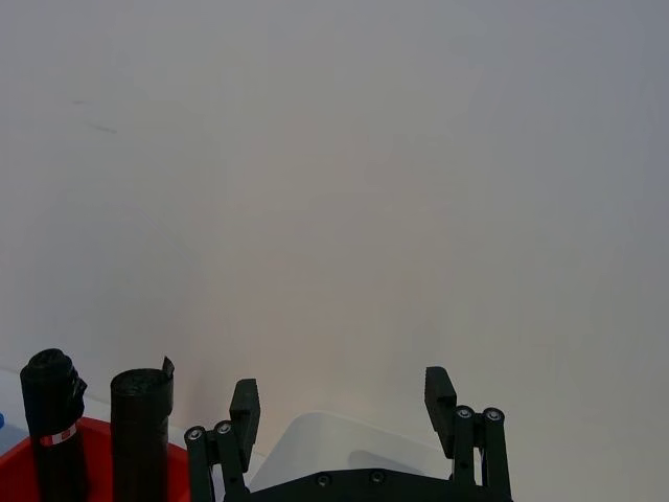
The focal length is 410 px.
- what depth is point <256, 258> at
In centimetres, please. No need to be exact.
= 42
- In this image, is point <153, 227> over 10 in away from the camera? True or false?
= true
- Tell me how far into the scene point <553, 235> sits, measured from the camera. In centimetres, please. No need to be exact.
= 33
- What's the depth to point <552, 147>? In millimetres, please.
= 313
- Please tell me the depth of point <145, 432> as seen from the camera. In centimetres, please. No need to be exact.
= 34
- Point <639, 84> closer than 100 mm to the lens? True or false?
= false
